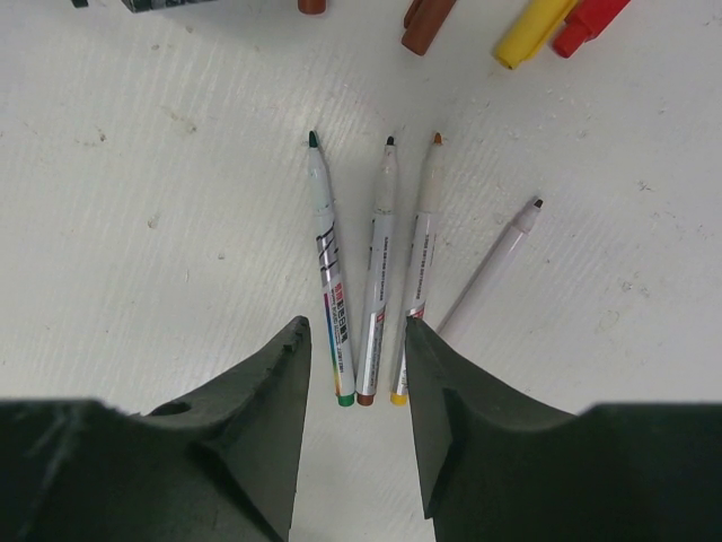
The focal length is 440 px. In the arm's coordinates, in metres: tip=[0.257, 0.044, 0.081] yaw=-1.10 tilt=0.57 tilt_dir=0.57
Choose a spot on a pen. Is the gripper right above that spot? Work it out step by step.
Pen: at (377, 282)
Where the gripper would land: (367, 272)
Error right in the image ≈ 0.004 m
Error up in the image ≈ -0.005 m
Image right, in the arm's axes = (cos(yaw), sin(yaw)) = (cos(-1.10), sin(-1.10)) = (0.454, -0.891)
Image up, in the arm's axes = (-sin(yaw), cos(yaw)) = (0.891, 0.454)
Move = error right · image right + error up · image up = 0.004 · (0.454, -0.891) + (-0.005) · (0.891, 0.454) = (-0.003, -0.006) m
Target = tip + move = (0.257, 0.044) + (-0.003, -0.006) = (0.254, 0.038) m
Length of the move = √((-0.003)² + (-0.006)²) = 0.007 m
Lined up (within 0.02 m)? 0.007 < 0.02, so yes
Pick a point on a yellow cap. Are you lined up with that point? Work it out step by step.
Yellow cap: at (543, 17)
Where the gripper would land: (367, 272)
Error right in the image ≈ 0.065 m
Error up in the image ≈ 0.104 m
Image right, in the arm's axes = (cos(yaw), sin(yaw)) = (cos(-1.10), sin(-1.10)) = (0.454, -0.891)
Image up, in the arm's axes = (-sin(yaw), cos(yaw)) = (0.891, 0.454)
Move = error right · image right + error up · image up = 0.065 · (0.454, -0.891) + 0.104 · (0.891, 0.454) = (0.122, -0.011) m
Target = tip + move = (0.257, 0.044) + (0.122, -0.011) = (0.379, 0.033) m
Length of the move = √(0.122² + (-0.011)²) = 0.122 m
Lined up (within 0.02 m)? 0.122 ≥ 0.02, so no
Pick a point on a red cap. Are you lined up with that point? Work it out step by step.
Red cap: at (580, 25)
Where the gripper would land: (367, 272)
Error right in the image ≈ 0.080 m
Error up in the image ≈ 0.102 m
Image right, in the arm's axes = (cos(yaw), sin(yaw)) = (cos(-1.10), sin(-1.10)) = (0.454, -0.891)
Image up, in the arm's axes = (-sin(yaw), cos(yaw)) = (0.891, 0.454)
Move = error right · image right + error up · image up = 0.080 · (0.454, -0.891) + 0.102 · (0.891, 0.454) = (0.127, -0.025) m
Target = tip + move = (0.257, 0.044) + (0.127, -0.025) = (0.384, 0.019) m
Length of the move = √(0.127² + (-0.025)²) = 0.129 m
Lined up (within 0.02 m)? 0.129 ≥ 0.02, so no
